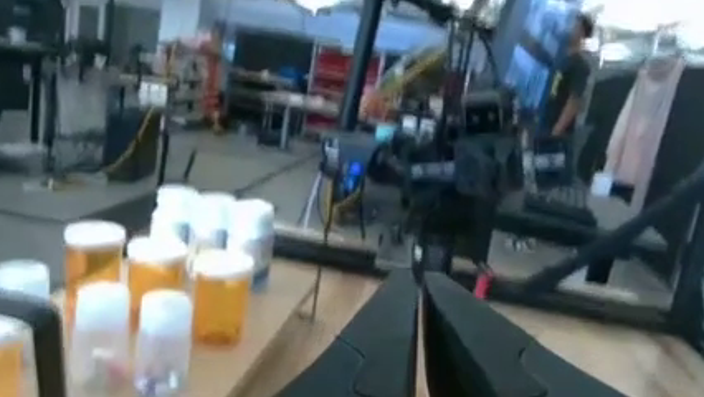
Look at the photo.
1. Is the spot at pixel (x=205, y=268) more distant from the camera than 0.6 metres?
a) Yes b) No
b) No
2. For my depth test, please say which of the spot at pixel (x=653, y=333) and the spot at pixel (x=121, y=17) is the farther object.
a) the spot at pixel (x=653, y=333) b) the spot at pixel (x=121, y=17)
b) the spot at pixel (x=121, y=17)
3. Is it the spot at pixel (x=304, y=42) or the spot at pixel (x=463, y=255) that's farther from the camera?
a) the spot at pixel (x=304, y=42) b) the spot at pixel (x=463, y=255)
a) the spot at pixel (x=304, y=42)
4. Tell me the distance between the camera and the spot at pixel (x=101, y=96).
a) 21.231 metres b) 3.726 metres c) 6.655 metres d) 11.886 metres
b) 3.726 metres
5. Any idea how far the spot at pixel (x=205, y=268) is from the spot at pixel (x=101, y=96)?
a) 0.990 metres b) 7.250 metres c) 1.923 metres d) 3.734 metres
d) 3.734 metres
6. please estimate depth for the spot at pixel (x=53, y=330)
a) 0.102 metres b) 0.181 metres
b) 0.181 metres
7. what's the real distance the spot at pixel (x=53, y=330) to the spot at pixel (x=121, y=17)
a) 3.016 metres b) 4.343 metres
b) 4.343 metres
